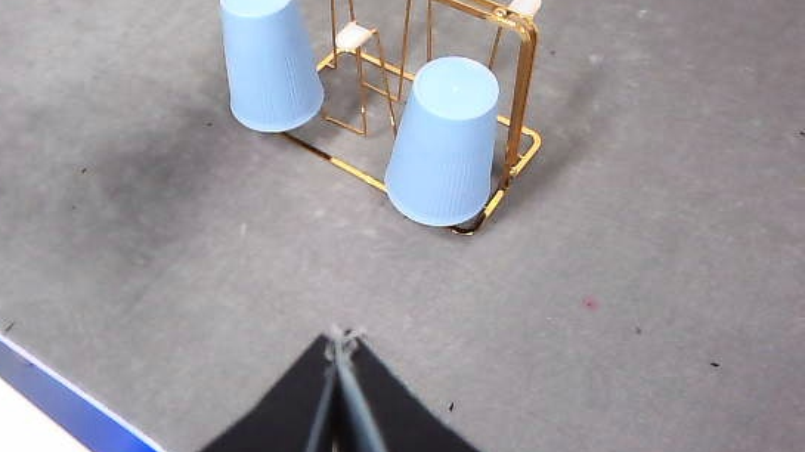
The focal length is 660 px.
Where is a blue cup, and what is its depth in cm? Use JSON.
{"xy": [275, 83], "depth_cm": 51.5}
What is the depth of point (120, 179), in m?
0.600
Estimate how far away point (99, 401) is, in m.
0.485
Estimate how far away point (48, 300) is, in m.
0.535
